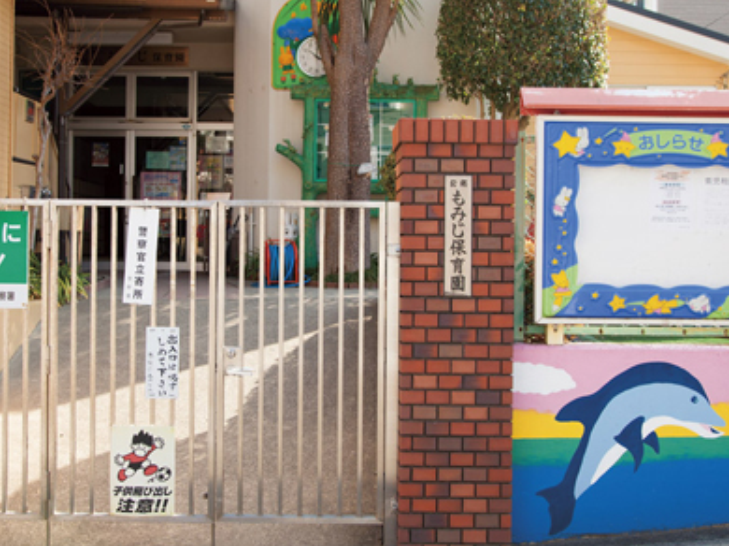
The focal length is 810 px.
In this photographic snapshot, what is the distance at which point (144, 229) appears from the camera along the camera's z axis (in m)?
4.09

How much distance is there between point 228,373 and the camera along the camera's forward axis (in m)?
4.16

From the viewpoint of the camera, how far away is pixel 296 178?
38.9 ft

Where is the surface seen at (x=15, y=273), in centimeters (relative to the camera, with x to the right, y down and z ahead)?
(-178, 0, 408)

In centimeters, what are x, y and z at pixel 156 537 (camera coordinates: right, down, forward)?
(-115, 146, 448)

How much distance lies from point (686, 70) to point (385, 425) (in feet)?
33.3

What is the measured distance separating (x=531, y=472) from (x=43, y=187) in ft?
27.0

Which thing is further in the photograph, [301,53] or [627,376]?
[301,53]

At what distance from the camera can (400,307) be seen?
4092 mm

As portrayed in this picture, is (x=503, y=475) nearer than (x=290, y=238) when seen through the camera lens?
Yes

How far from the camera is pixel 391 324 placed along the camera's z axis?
4.11 meters

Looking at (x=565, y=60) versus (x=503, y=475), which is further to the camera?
(x=565, y=60)

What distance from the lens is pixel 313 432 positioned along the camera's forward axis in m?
5.34

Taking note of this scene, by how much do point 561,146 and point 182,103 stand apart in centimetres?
1024

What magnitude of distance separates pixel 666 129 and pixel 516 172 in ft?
2.57

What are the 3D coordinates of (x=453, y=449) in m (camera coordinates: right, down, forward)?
(0.45, 0.89, 4.13)

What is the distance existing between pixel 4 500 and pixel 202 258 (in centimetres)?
847

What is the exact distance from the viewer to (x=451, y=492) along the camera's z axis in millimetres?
4138

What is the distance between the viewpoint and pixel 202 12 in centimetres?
1148

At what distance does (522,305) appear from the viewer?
14.3 feet

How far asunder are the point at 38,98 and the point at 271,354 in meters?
6.74
